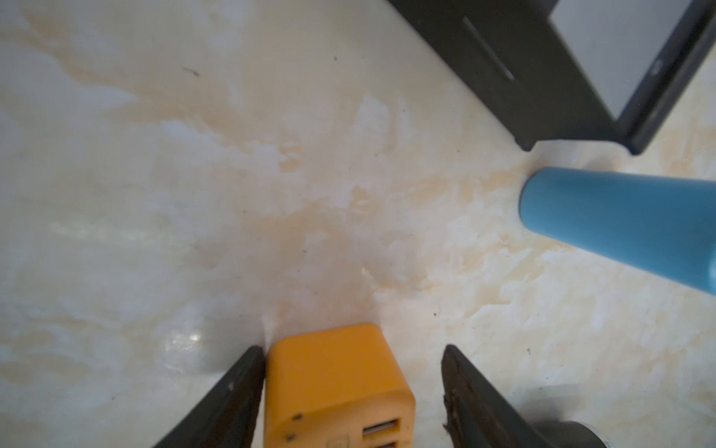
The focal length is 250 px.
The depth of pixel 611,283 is 15.2 cm.
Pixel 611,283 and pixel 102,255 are 24.5 cm apart.
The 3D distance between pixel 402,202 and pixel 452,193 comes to 2.3 cm.
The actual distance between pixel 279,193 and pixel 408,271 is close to 6.1 cm.
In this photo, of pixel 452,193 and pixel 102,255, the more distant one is pixel 452,193.
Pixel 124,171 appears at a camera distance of 7.2 cm.
